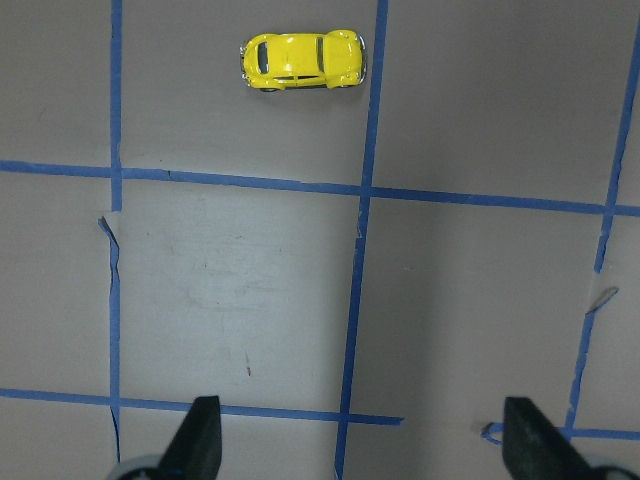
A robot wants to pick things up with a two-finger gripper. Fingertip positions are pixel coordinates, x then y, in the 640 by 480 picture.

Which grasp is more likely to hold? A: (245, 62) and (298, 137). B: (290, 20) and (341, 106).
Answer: B

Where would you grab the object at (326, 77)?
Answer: [[302, 27], [306, 99]]

